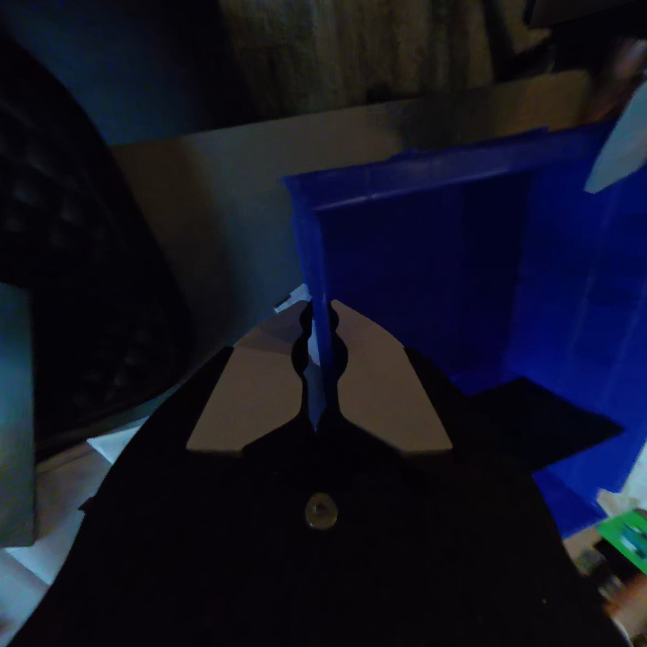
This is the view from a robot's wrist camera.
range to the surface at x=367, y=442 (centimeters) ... 6.7
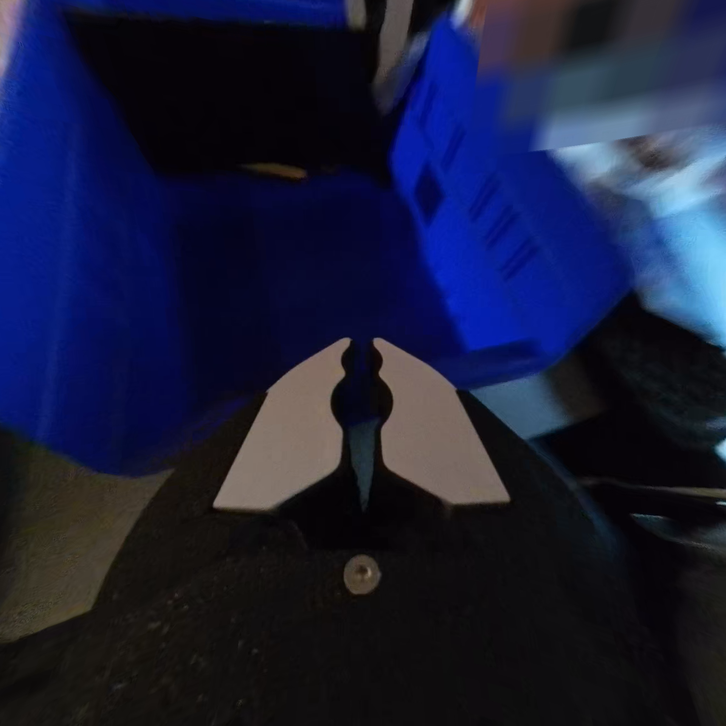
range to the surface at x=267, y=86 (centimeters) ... 18.7
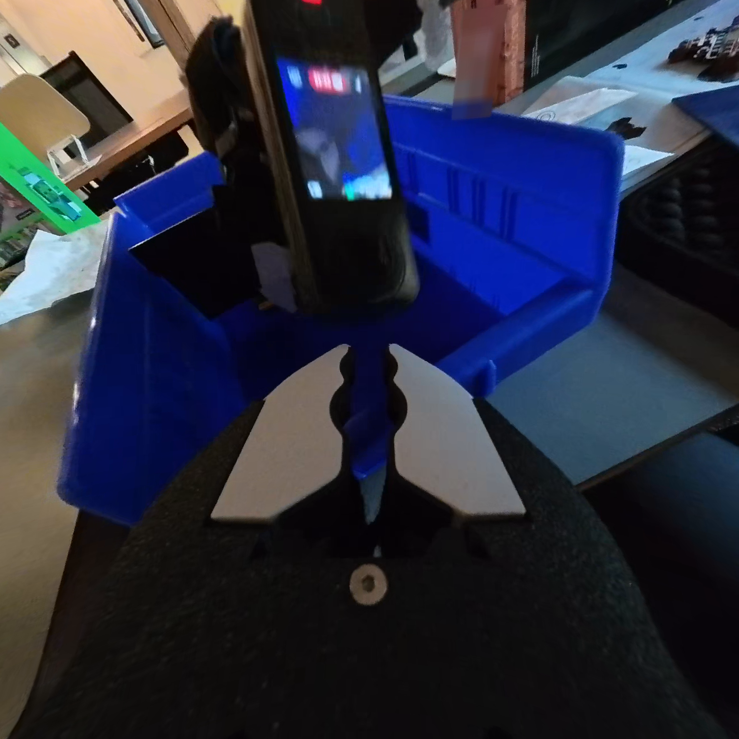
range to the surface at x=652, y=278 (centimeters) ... 17.9
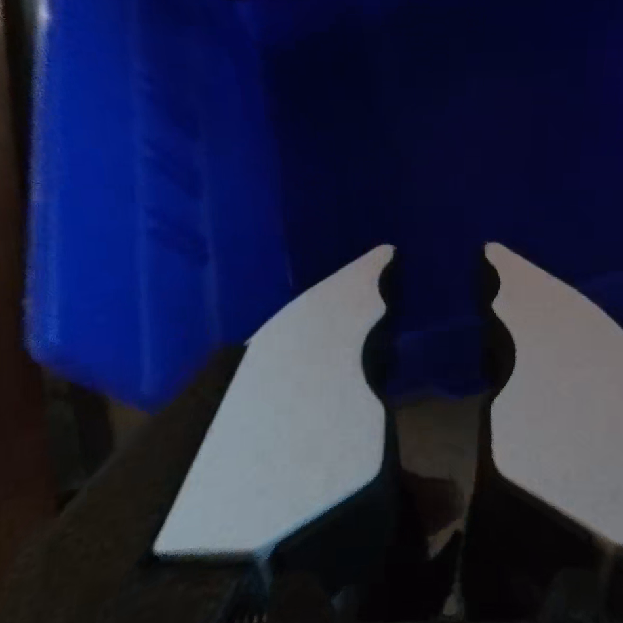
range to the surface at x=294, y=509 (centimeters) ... 7.1
